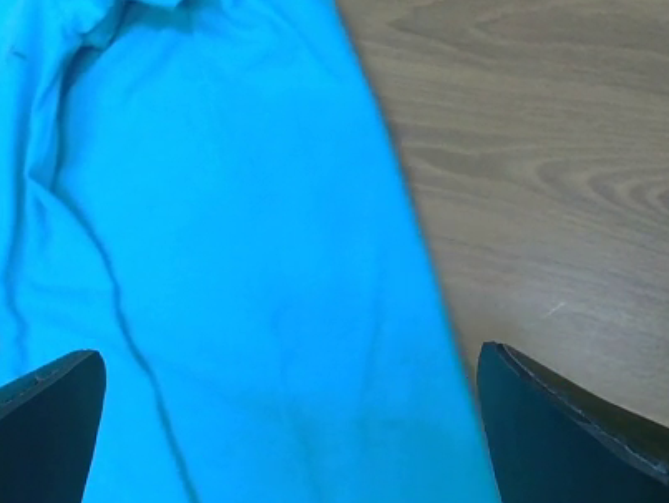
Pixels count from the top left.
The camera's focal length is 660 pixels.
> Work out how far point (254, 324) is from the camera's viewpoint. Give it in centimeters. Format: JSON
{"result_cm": 31.4}
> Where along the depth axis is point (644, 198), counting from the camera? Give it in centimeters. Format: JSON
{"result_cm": 28.2}
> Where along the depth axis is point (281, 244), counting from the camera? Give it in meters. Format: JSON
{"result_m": 0.316}
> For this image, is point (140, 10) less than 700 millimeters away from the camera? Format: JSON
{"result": true}
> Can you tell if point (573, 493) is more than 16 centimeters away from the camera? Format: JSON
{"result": false}
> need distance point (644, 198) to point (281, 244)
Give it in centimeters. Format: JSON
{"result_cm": 16.2}
